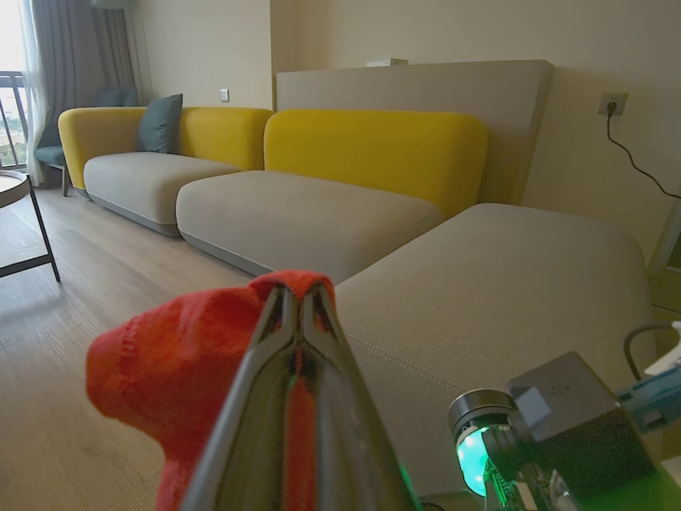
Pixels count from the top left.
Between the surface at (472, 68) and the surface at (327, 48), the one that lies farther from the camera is the surface at (327, 48).
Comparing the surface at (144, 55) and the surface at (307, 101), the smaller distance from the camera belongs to the surface at (307, 101).
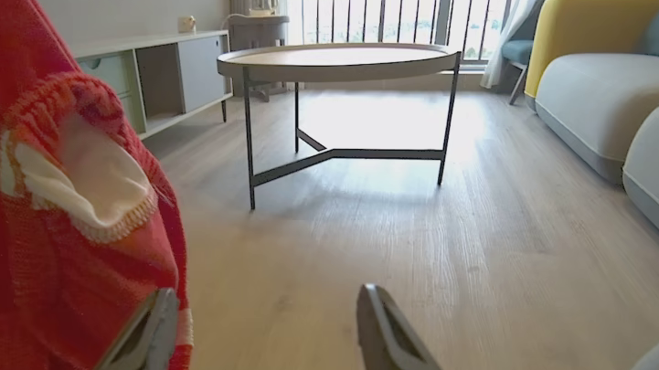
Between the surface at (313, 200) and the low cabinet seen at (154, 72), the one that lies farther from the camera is the low cabinet seen at (154, 72).
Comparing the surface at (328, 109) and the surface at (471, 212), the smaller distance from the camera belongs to the surface at (471, 212).
